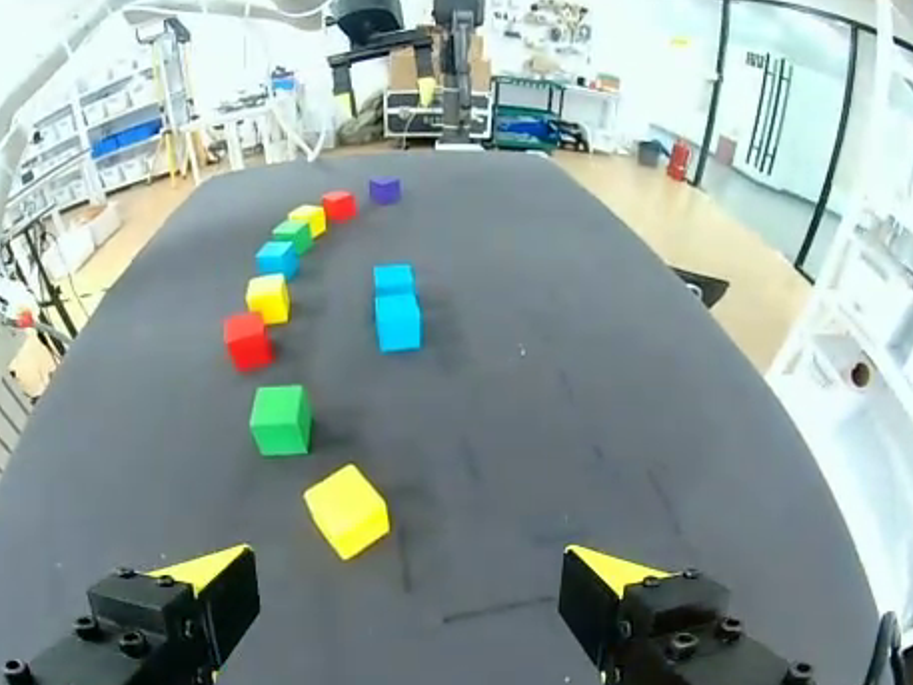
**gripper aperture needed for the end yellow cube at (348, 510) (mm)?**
33 millimetres

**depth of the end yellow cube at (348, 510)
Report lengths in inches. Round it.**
7 inches

